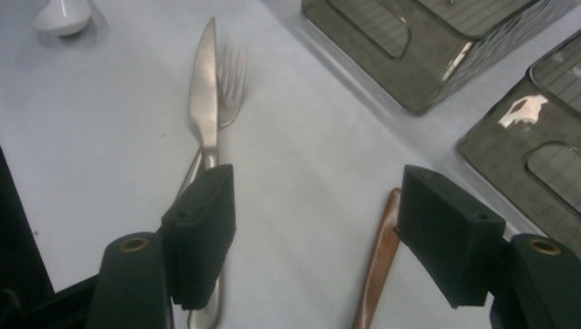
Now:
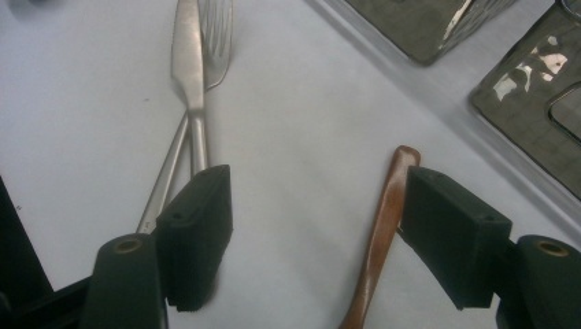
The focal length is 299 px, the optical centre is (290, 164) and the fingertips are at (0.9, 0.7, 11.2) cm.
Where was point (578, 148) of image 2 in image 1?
[552, 197]
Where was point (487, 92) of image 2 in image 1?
[472, 142]
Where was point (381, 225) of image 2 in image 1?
[377, 261]
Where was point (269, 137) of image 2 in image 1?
[275, 175]
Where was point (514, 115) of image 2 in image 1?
[496, 165]
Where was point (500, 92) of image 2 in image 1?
[484, 143]
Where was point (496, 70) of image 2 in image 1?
[480, 124]
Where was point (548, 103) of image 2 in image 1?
[525, 156]
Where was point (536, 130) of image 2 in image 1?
[516, 179]
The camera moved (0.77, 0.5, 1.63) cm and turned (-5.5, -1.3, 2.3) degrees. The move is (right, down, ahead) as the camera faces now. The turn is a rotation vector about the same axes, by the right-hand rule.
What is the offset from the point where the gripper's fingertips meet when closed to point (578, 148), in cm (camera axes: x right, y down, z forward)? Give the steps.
Match in image 1: (552, 197)
Lens distortion: small
Without the rotation = (552, 197) rotated by (5.5, 1.3, -2.3) degrees = (564, 158)
Parallax in x = 564 - 578 = -14 px
Pixels from centre = 564 - 290 = 274 px
Depth = (focal length · move right - pixels from centre · move ahead) / parallax = (299 · 0.77 - 274 · 1.63) / (-14) = (230.23 - 446.62) / (-14) = -216.39 / (-14) = 15.5 cm
Right of the camera ≈ 15.1 cm
Down from the camera ≈ -0.8 cm
Offset = (right, down, depth) - fingertips = (15.1, -0.8, 15.5) - (0.9, 0.7, 11.2) = (14.2, -1.5, 4.3) cm
Between the fingers? no
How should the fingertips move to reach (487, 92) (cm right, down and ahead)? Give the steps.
Match in image 1: (472, 142)
Lens distortion: small
Without the rotation = (472, 142) rotated by (5.5, 1.3, -2.3) degrees = (482, 105)
Parallax in y = 105 - 92 = 13 px
Pixels from centre = 105 - 164 = -59 px
Depth = (focal length · move down - pixels from centre · move ahead) / parallax = (299 · 0.5 - (-59) · 1.63) / 13 = (149.5 - (-96.17)) / 13 = 245.67 / 13 = 18.9 cm
Right of the camera ≈ 12.6 cm
Down from the camera ≈ -4.6 cm
Offset = (right, down, depth) - fingertips = (12.6, -4.6, 18.9) - (0.9, 0.7, 11.2) = (11.7, -5.3, 7.7) cm
Between the fingers? no
